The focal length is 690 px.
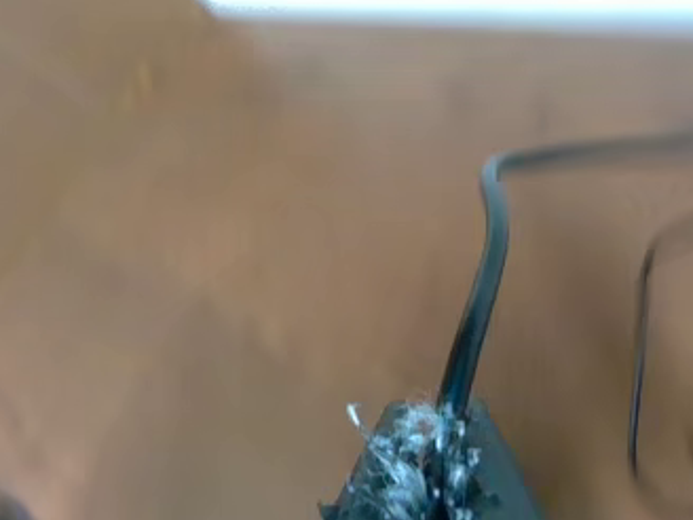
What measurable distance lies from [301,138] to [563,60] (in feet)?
0.806

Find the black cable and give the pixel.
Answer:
(480,290)

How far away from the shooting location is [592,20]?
1.567 ft

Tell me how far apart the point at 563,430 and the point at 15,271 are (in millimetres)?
684

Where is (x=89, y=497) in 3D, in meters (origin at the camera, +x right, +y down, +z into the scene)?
(-0.199, 0.186, 0.570)

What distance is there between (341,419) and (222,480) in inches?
4.03

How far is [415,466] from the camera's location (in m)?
0.082

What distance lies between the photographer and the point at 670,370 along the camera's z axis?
34.1 cm

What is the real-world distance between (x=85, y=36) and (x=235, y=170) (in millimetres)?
348

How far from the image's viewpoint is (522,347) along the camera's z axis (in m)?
0.398

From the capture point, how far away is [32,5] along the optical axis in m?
0.814

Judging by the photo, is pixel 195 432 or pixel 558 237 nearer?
pixel 558 237

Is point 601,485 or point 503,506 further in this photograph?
point 601,485

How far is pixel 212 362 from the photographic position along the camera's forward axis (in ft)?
1.824

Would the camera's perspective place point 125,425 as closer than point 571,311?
No

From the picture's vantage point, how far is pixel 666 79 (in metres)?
0.417

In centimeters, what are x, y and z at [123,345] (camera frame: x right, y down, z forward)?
(-19.5, 7.5, 63.6)

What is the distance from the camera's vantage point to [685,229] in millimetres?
368
